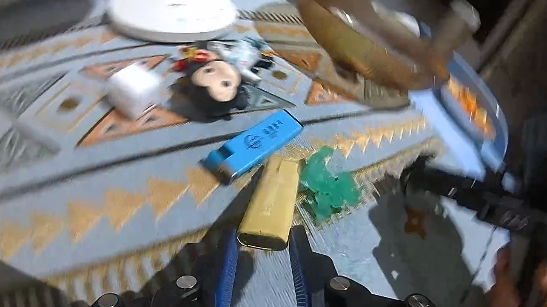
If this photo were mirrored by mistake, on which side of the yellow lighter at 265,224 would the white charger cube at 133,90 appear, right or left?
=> Right
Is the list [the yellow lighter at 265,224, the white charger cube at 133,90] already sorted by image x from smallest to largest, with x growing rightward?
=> No
